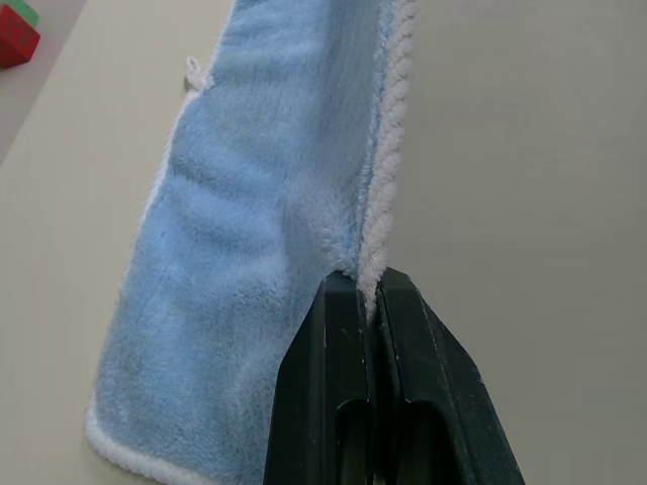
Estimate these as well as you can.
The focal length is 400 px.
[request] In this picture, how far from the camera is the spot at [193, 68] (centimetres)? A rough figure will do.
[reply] 28
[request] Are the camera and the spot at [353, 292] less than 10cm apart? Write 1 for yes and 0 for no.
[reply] 1
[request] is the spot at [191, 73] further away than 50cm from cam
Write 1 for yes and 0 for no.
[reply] 0
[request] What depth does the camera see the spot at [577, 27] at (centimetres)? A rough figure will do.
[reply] 21
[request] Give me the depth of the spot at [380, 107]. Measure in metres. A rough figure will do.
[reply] 0.08
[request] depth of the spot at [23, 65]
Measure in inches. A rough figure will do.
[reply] 16
